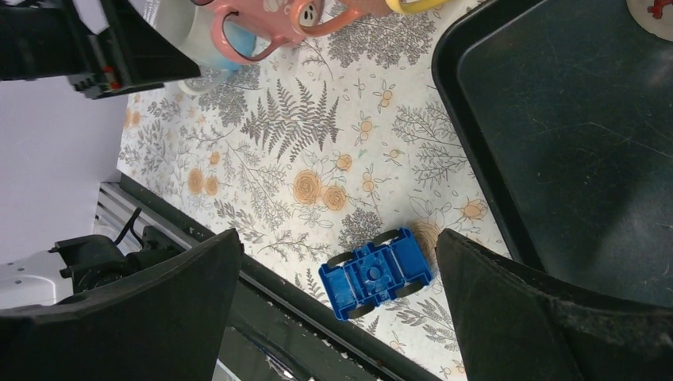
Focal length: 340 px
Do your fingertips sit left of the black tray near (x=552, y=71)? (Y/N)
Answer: Y
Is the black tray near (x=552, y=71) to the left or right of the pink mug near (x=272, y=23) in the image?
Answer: right
